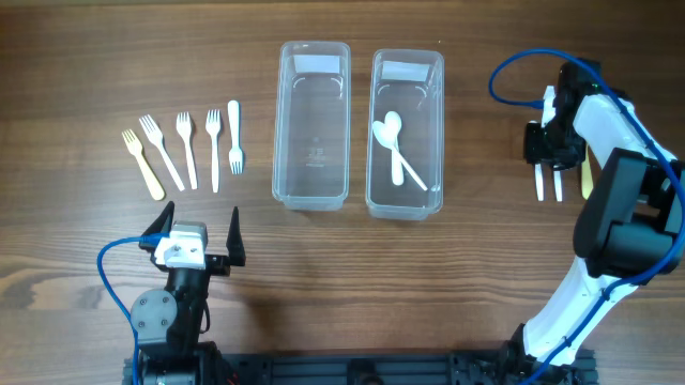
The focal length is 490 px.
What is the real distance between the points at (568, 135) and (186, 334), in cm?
63.3
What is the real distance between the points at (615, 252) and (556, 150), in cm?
34.2
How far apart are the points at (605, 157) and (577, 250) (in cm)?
12.3
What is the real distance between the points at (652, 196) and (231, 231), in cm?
53.5
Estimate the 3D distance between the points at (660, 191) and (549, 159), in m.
0.32
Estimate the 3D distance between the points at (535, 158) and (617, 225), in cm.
36.2
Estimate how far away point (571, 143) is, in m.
0.79
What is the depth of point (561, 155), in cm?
84.0
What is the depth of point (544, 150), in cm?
85.1
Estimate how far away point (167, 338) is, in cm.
58.0
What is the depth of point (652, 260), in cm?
51.4
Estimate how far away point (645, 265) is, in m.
0.52
